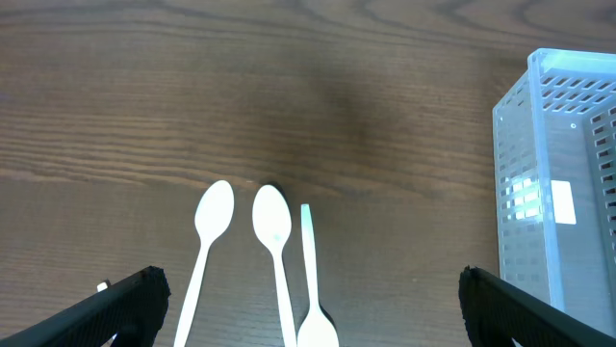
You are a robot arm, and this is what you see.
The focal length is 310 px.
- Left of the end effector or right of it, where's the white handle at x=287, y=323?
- Measured against the claw, the white handle at x=287, y=323 lies left.
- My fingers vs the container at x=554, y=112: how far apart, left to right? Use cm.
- With respect to the gripper tips, the lateral displacement of the container at x=554, y=112 is 27.2 cm to the right.
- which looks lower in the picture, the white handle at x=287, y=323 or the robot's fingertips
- The white handle at x=287, y=323 is lower in the picture.
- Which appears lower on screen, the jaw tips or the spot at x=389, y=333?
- In the image, the spot at x=389, y=333 appears lower than the jaw tips.
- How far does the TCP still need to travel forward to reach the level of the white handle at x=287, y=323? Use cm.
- The forward distance from the fingertips along the gripper's pointing direction to the white handle at x=287, y=323 is 13.1 cm.
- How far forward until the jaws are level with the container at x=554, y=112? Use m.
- Counting only the direction the gripper points, the container at x=554, y=112 is ahead of the jaw tips by 0.269 m.
